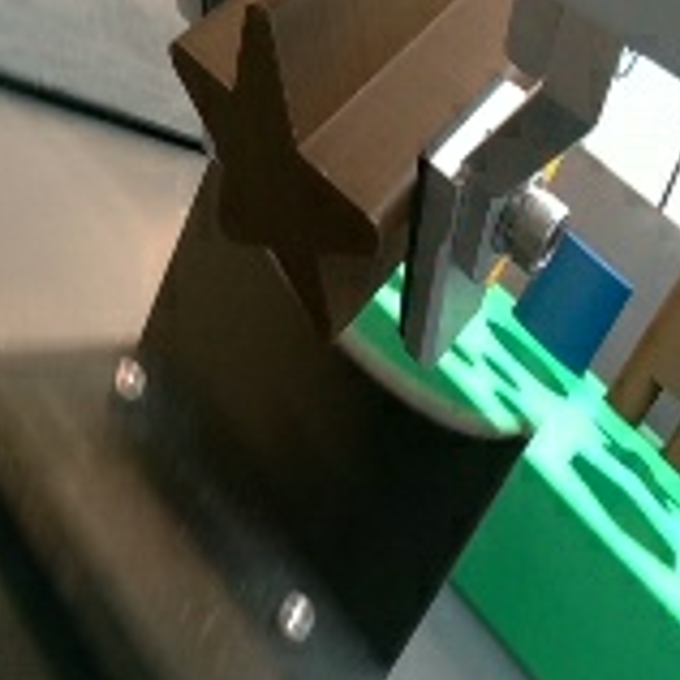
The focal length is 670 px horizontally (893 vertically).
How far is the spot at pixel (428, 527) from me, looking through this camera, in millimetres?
184 millimetres.

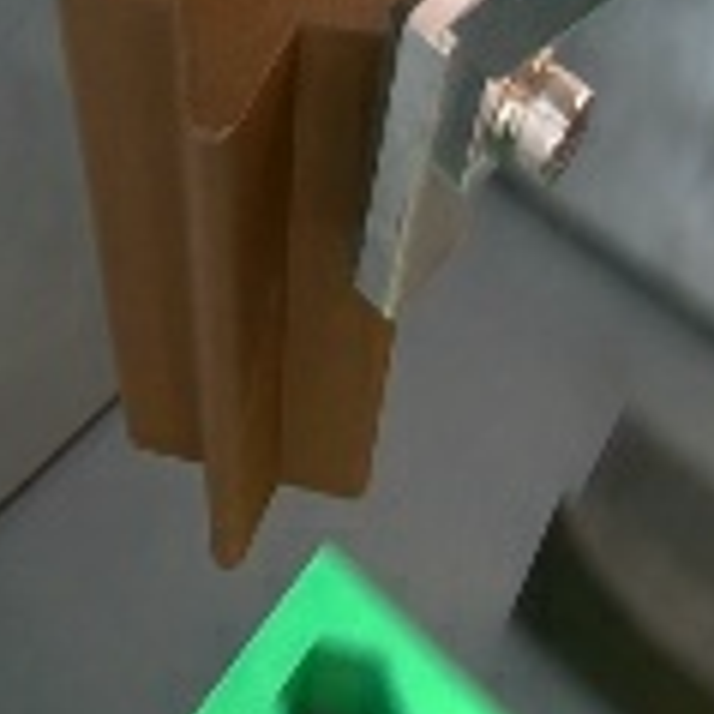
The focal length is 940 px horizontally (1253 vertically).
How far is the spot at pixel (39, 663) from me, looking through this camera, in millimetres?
422 millimetres.

